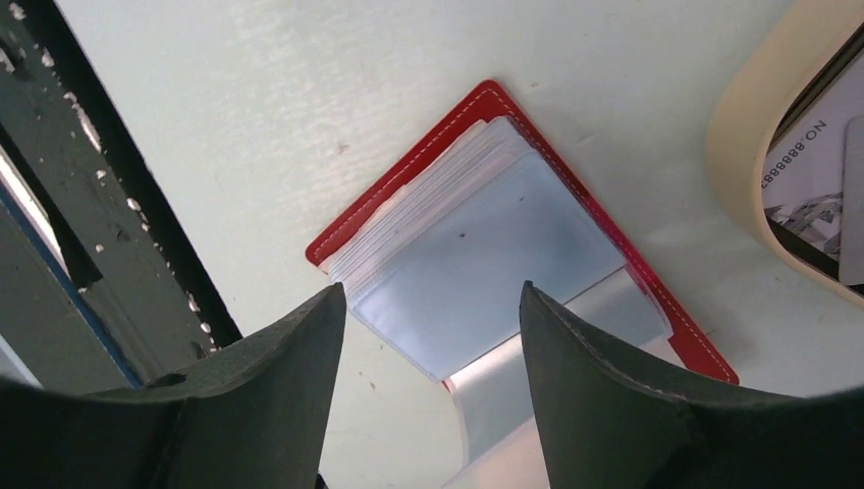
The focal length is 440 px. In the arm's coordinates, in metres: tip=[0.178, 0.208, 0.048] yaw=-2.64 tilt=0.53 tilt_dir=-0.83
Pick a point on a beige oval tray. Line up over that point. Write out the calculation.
Beige oval tray: pixel (820, 22)
Where the gripper would land: (438, 271)
Gap right in the picture ~ 0.099 m
Gap up in the picture ~ 0.083 m
Picture right, in the arm's axes = (cos(yaw), sin(yaw)) = (cos(-2.64), sin(-2.64)) = (-0.877, -0.481)
Picture up, in the arm's axes = (-sin(yaw), cos(yaw)) = (0.481, -0.877)
Move = gap right * picture right + gap up * picture up = 0.099 * (-0.877, -0.481) + 0.083 * (0.481, -0.877) = (-0.047, -0.120) m
Goal = tip + move = (0.178, 0.208) + (-0.047, -0.120) = (0.131, 0.088) m
Distance to move = sqrt((-0.047)**2 + (-0.120)**2) = 0.129 m
Lined up before moving (within 0.02 m)? 0.129 >= 0.02, so no
